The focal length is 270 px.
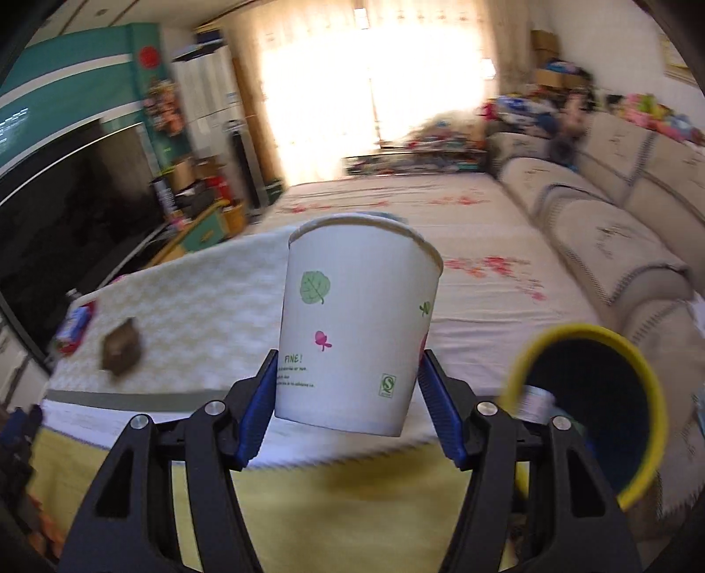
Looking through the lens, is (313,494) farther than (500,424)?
Yes

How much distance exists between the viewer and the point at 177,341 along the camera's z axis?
0.263 m

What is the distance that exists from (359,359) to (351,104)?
2750 millimetres

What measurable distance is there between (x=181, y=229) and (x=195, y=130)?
3.582 feet

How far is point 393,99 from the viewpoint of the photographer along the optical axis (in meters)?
2.092

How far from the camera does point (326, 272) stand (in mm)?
94

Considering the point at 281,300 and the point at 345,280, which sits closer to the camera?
the point at 345,280

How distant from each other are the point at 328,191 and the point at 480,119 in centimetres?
166.2

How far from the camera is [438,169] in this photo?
211.4cm

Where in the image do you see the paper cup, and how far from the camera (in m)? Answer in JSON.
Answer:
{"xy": [357, 335], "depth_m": 0.088}

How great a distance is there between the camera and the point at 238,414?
0.072 meters

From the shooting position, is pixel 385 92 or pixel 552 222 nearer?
pixel 552 222

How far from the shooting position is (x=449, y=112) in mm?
2082

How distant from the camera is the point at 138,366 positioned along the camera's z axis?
9.39 inches

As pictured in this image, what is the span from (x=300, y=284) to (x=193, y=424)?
6.1 centimetres

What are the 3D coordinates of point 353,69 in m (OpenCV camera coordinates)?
(0.033, -2.049, 1.931)

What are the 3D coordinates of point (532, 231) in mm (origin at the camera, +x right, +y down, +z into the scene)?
(1020, -320, 1239)

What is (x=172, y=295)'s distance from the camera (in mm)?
333
